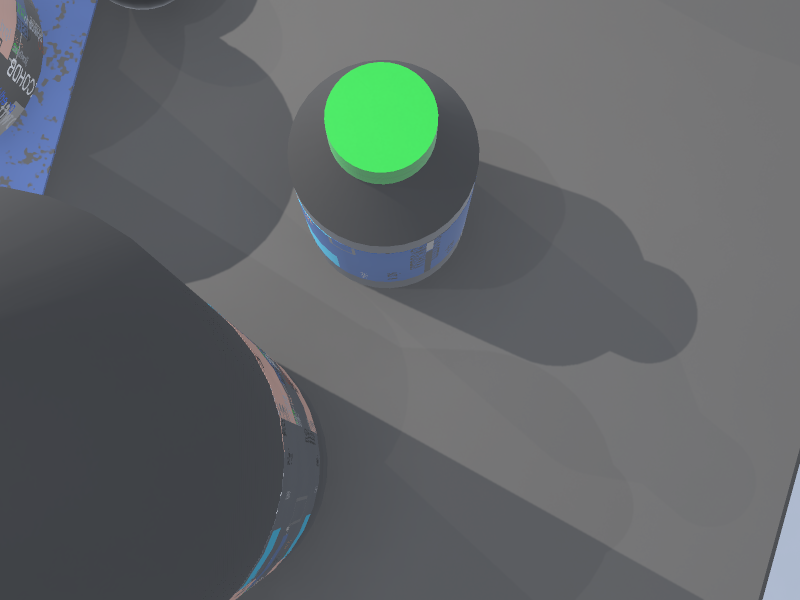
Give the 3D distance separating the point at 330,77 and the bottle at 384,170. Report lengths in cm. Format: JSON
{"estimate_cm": 5.3}
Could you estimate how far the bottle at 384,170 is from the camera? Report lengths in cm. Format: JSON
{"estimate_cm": 31.5}
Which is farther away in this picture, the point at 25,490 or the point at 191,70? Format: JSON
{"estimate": "point at 191,70"}
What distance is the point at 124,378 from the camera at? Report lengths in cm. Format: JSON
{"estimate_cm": 17.0}
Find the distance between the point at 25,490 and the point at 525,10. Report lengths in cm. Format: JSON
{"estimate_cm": 33.2}
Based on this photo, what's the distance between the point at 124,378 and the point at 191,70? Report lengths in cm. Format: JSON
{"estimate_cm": 28.8}
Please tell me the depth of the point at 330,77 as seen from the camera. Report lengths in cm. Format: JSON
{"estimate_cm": 35.4}
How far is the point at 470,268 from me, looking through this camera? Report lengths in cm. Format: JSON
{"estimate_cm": 42.9}
